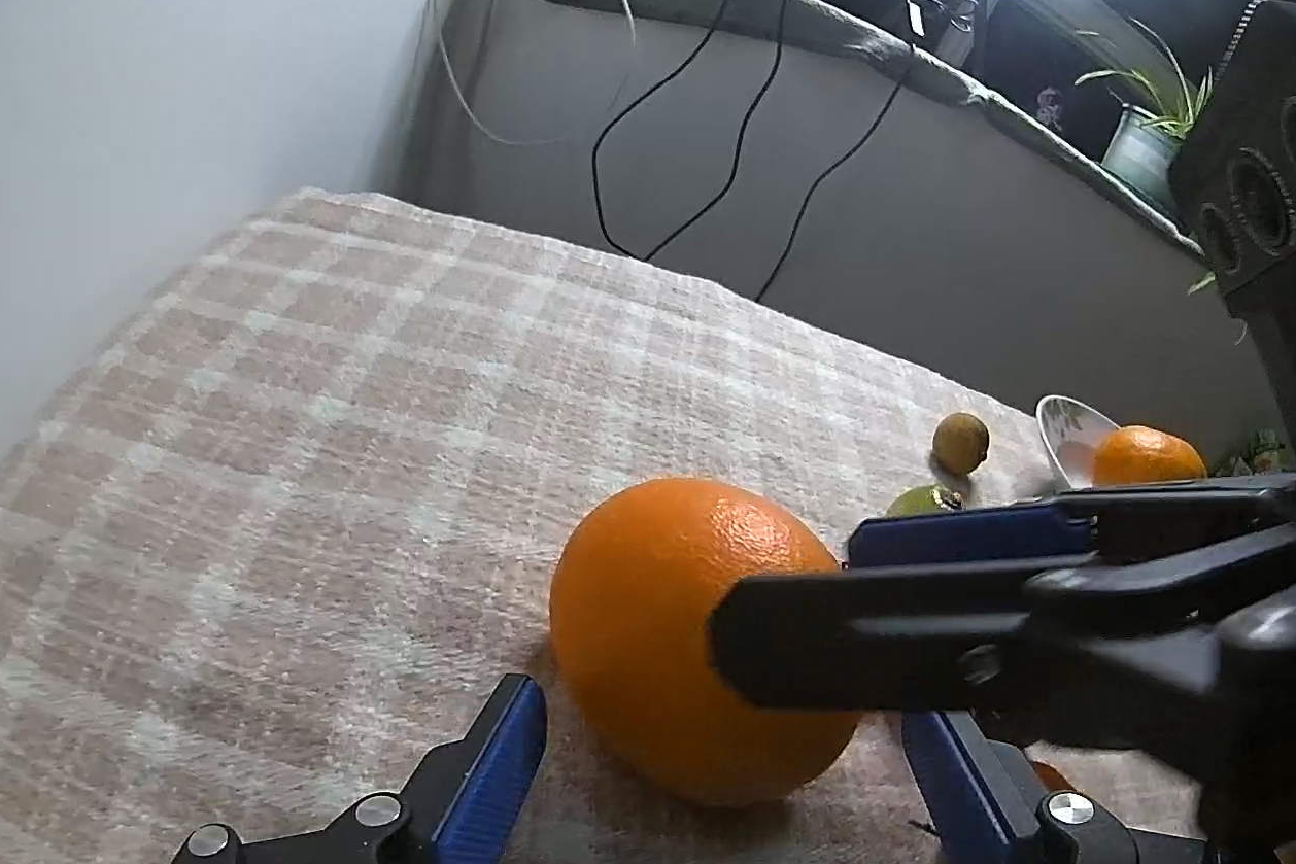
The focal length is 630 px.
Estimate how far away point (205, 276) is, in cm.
18.5
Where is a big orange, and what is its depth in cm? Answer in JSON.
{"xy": [647, 564], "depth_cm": 11.3}
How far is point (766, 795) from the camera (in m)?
0.12
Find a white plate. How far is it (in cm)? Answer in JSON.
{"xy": [1071, 430], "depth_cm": 34.0}
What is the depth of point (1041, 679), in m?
0.06
